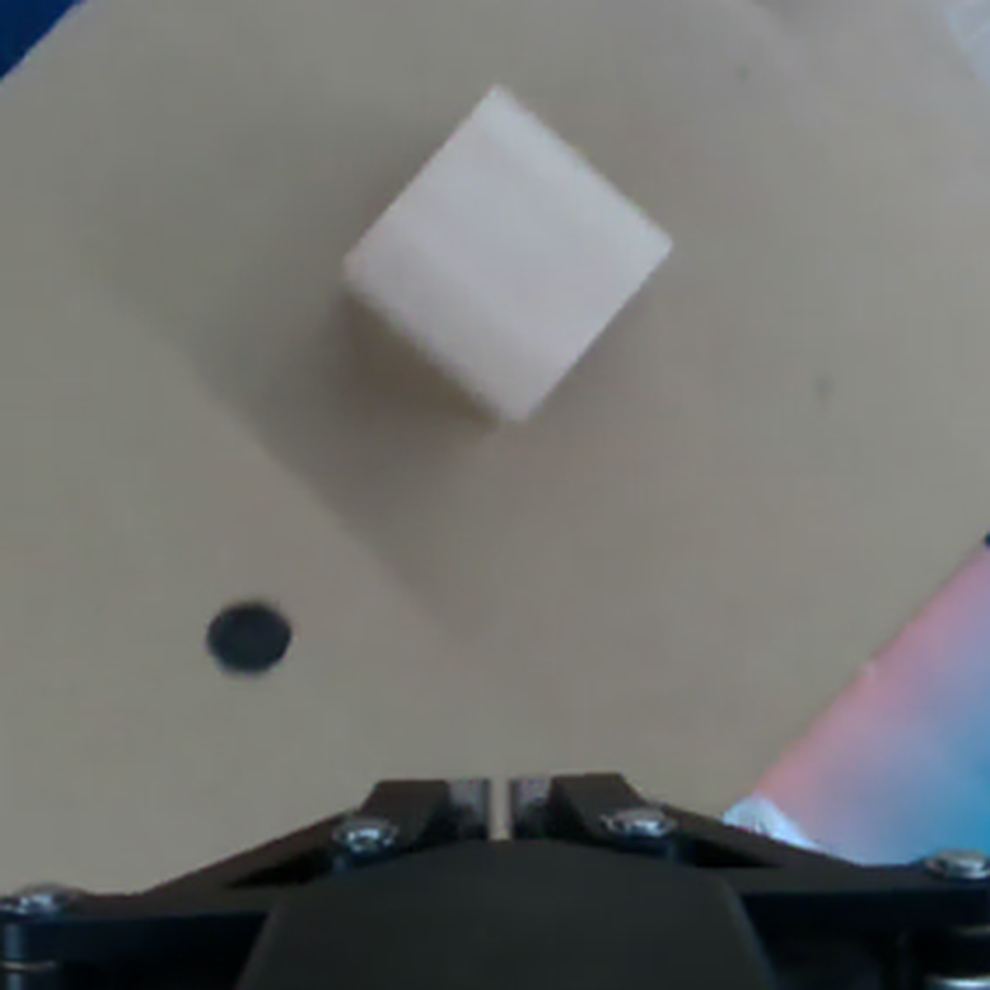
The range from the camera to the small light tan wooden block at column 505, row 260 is 0.393 m.
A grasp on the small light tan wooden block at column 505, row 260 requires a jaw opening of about 0.060 m.
